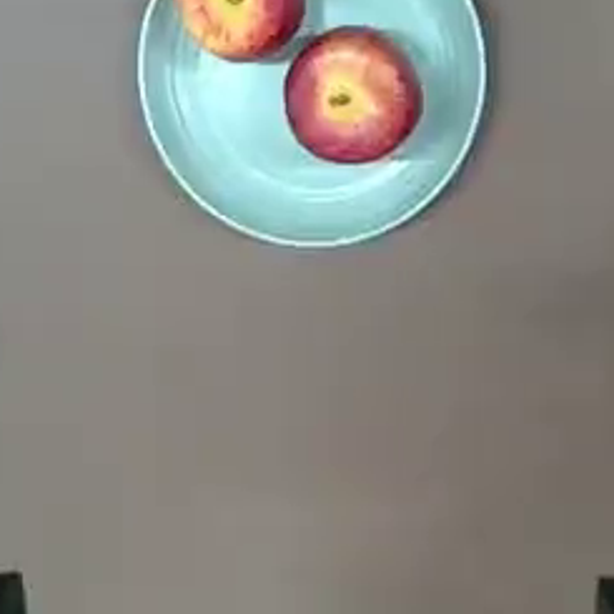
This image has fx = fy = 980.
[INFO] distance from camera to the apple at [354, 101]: 51 cm
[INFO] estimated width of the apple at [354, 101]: 7 cm
